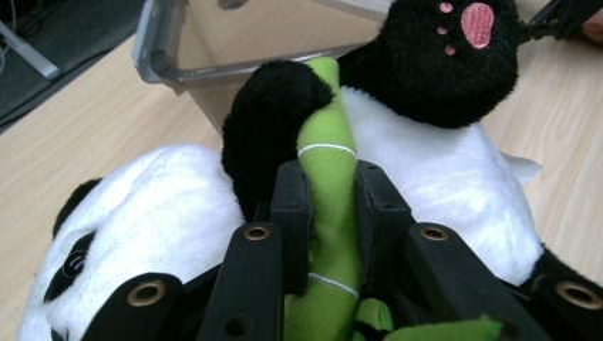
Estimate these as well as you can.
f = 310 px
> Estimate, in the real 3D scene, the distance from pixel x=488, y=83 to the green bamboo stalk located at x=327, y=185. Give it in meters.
About 0.069 m.
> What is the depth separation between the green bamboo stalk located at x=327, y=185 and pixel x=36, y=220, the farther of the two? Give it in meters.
About 0.211 m.
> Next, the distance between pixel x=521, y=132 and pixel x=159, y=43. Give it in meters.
About 0.330 m.
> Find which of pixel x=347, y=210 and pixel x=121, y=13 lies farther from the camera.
Pixel x=121, y=13.
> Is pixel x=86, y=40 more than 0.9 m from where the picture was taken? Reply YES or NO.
YES.
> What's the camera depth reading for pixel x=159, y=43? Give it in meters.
About 0.226 m.
